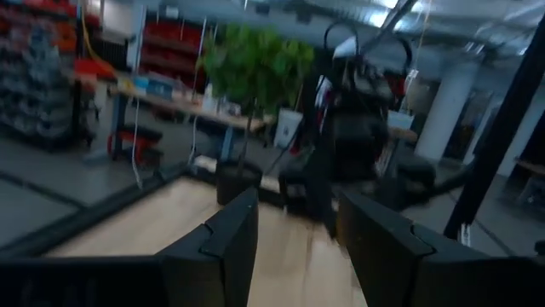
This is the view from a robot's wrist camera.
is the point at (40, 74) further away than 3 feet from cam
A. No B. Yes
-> B
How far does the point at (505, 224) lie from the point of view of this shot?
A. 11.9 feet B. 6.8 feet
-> A
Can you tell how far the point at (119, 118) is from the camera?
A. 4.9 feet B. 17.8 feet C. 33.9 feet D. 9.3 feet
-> D
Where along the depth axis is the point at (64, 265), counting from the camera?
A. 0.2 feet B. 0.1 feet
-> B
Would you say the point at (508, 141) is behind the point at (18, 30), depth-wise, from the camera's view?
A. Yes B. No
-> B
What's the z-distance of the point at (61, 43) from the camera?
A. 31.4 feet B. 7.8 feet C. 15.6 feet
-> B
